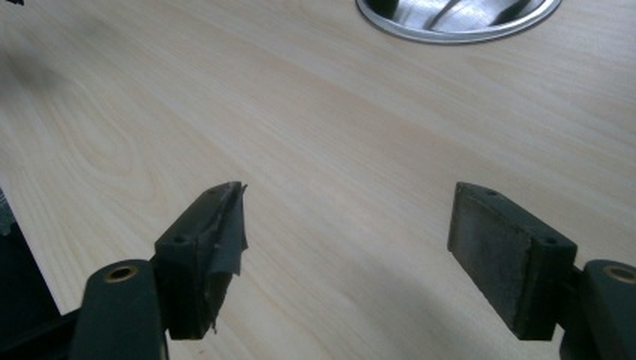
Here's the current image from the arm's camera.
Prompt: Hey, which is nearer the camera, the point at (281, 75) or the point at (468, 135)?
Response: the point at (468, 135)

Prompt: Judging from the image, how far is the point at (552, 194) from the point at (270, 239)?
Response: 0.131m

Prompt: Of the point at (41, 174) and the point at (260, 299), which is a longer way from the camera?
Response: the point at (41, 174)

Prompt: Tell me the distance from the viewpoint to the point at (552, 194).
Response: 0.147m

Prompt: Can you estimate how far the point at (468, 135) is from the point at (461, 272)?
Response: 0.074m

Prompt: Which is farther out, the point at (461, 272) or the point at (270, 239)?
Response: the point at (270, 239)

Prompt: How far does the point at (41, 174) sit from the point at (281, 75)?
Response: 0.169m

